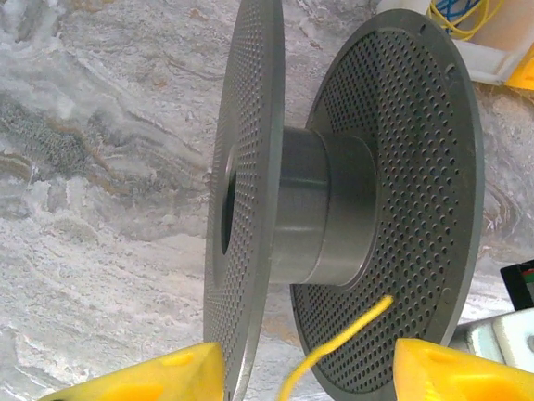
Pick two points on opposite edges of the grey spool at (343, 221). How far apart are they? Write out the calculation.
Real size ≈ 19.5 cm
Endpoints: (330, 395), (359, 28)
Size in the image = √((359 − 330)² + (395 − 28)²) = 368 px
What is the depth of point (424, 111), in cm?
13.8
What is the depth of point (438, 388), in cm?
6.6
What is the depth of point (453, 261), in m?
0.12
